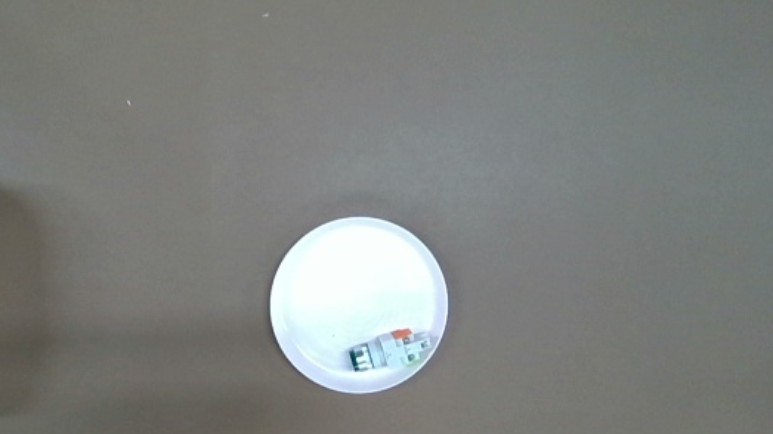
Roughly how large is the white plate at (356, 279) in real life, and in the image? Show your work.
Actual span: about 18.5 cm
Opposite edges: (359, 217), (359, 393)
Span in the image = 393 - 217 = 176 px
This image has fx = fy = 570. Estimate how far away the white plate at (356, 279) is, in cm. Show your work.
Depth = focal length * actual span / span in the image = 570 * 18.5 / 176 = 59.9 cm
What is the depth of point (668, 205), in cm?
59.3
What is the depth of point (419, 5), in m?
0.577
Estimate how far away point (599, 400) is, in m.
0.619
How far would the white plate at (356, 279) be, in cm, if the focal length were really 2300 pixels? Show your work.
Depth = focal length * actual span / span in the image = 2300 * 18.5 / 176 = 241.8 cm
